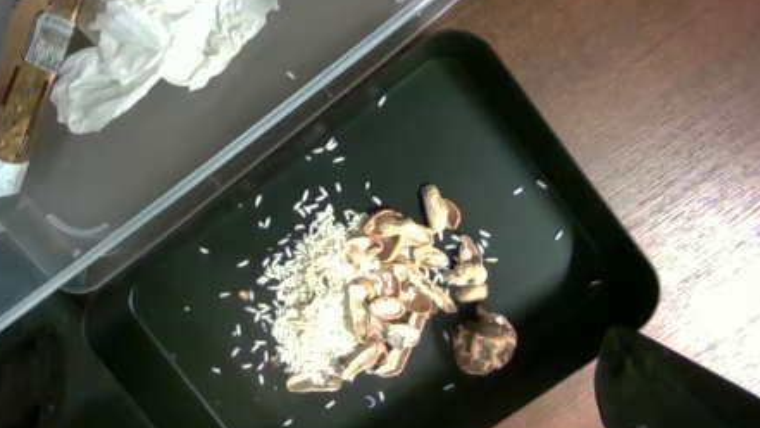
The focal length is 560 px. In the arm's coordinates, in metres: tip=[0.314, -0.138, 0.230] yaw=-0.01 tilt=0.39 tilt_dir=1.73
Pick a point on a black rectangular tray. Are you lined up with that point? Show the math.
Black rectangular tray: at (438, 123)
Spot straight below the gripper: (357, 190)
Gap right in the picture ≈ 0.047 m
Gap up in the picture ≈ 0.039 m
Picture right, in the arm's axes = (cos(yaw), sin(yaw)) = (cos(-0.01), sin(-0.01)) = (1.000, -0.010)
Picture up, in the arm's axes = (-sin(yaw), cos(yaw)) = (0.010, 1.000)
Move = gap right × picture right + gap up × picture up = 0.047 × (1.000, -0.010) + 0.039 × (0.010, 1.000) = (0.047, 0.039) m
Target = tip + move = (0.314, -0.138) + (0.047, 0.039) = (0.361, -0.099) m
Length of the move = √(0.047² + 0.039²) = 0.061 m
Lined up (within 0.02 m)? 0.061 ≥ 0.02, so no
